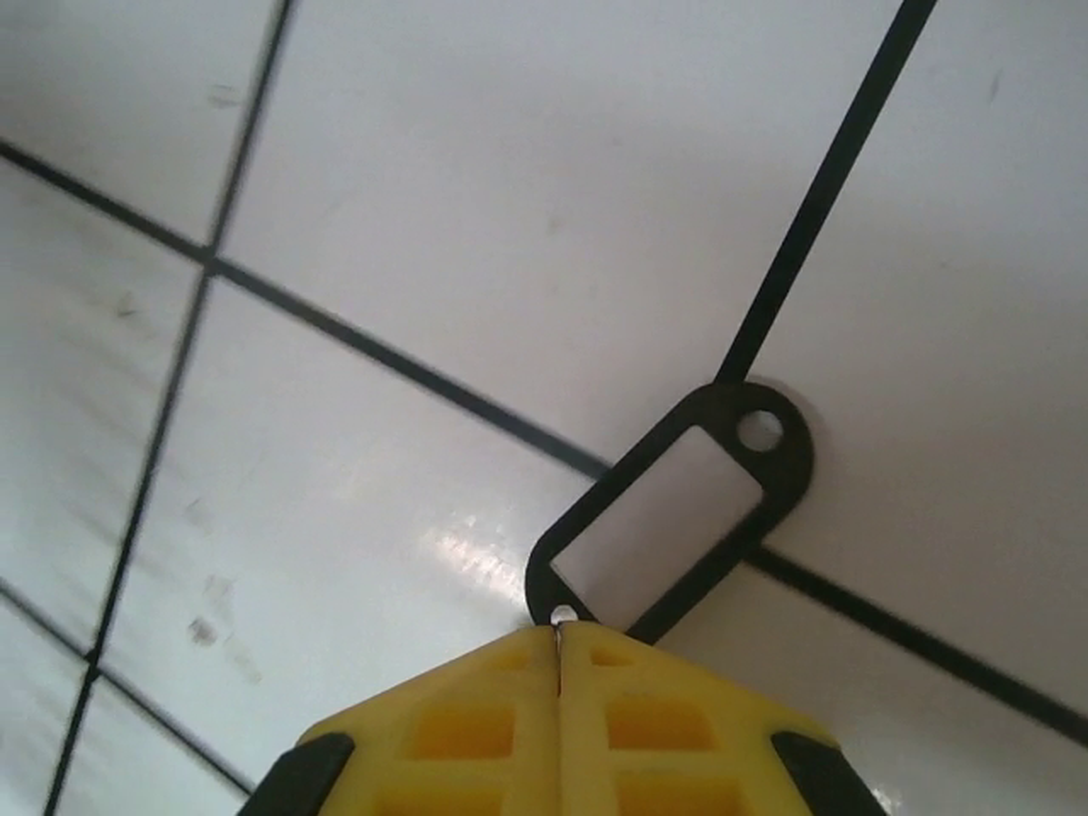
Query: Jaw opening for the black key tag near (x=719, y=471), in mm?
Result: 24 millimetres
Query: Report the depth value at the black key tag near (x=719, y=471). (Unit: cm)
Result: 10.2 centimetres
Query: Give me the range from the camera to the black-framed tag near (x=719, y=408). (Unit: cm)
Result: 10.1 centimetres
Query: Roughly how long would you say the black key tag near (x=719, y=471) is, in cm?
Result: 4.8 centimetres
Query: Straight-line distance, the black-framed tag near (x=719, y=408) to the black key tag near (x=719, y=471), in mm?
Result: 10 millimetres
